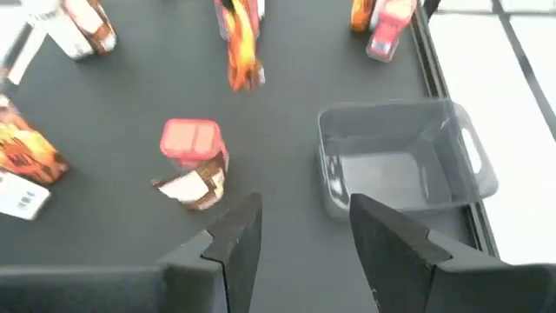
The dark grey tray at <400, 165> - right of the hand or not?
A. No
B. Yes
B. Yes
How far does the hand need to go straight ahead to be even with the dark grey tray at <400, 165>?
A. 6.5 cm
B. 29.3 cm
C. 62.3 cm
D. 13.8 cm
B. 29.3 cm
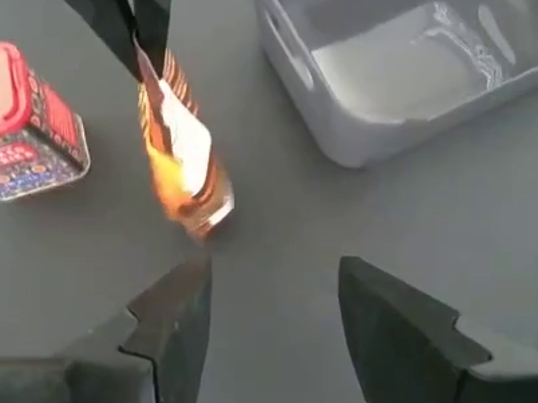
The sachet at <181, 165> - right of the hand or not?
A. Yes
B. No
B. No
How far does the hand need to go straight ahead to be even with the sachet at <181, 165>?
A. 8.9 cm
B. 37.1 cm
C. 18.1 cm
A. 8.9 cm
